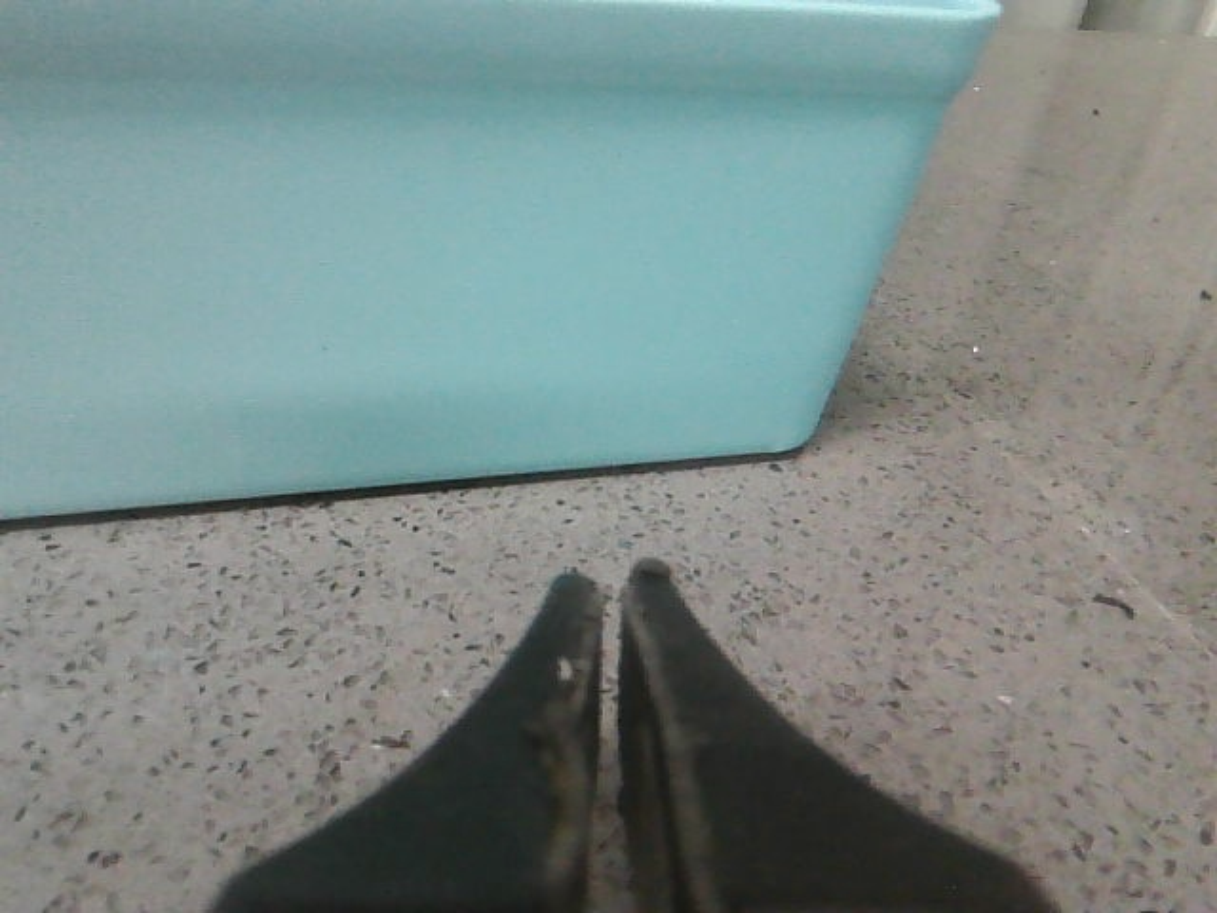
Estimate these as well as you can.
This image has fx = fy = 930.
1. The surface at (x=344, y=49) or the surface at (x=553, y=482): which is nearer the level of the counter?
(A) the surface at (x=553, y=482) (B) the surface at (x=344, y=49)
A
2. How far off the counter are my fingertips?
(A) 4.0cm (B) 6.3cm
A
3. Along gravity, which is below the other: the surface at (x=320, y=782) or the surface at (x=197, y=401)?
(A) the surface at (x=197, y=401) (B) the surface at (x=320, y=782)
B
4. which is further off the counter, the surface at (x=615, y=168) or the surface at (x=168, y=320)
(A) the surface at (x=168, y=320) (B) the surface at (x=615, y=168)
B
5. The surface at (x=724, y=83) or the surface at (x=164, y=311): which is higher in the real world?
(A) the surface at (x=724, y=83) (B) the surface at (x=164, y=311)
A
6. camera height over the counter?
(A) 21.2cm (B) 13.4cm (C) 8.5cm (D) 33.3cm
B
